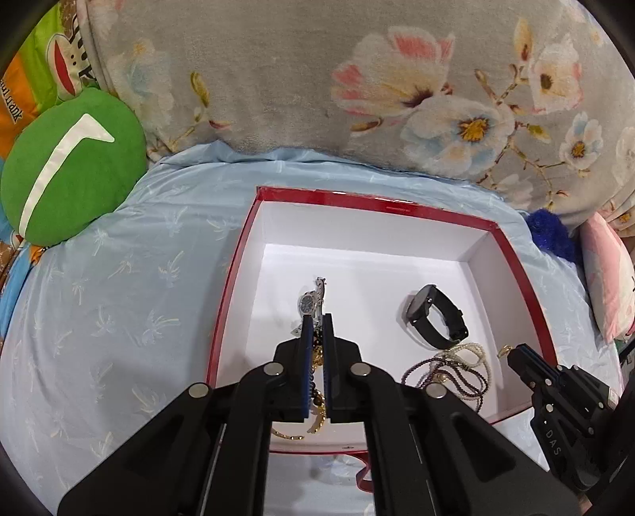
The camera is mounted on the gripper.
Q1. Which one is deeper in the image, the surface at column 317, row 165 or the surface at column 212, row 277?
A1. the surface at column 317, row 165

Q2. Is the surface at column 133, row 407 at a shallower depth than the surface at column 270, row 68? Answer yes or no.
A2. yes

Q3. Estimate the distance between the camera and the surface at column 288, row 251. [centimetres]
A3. 32 centimetres

